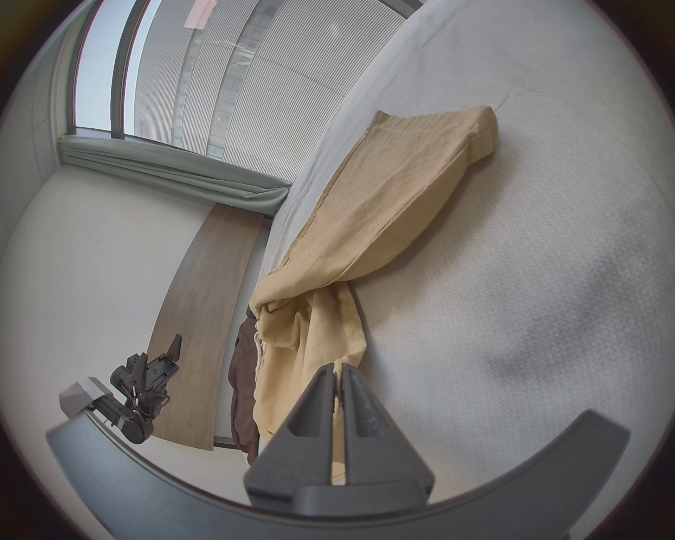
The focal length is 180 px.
Operator: Does the point at x=411, y=203 appear deeper in the image than the point at x=206, y=317?
Options: No | Yes
Robot: No
Operator: Compute the depth of the point at x=224, y=329 in camera coordinates.
Options: 82 cm | 158 cm
Robot: 82 cm
Operator: Quick one: depth of the point at x=456, y=249?
Options: 33 cm | 21 cm | 13 cm | 8 cm
Robot: 8 cm
Operator: Is the point at x=440, y=188 or the point at x=230, y=344 the nearer one?
Options: the point at x=440, y=188 | the point at x=230, y=344
Robot: the point at x=440, y=188
Operator: How far does the point at x=409, y=276 lie from the point of view of this shot?
Options: 6 cm | 11 cm
Robot: 11 cm
